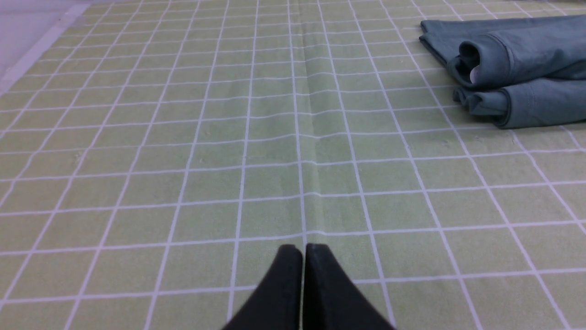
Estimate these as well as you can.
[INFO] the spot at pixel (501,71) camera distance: 38 cm
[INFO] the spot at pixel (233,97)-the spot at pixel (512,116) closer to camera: The spot at pixel (512,116)
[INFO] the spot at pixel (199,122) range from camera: 42 cm
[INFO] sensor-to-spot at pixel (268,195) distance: 33 cm
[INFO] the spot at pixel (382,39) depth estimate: 56 cm
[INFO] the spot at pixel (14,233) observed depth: 31 cm
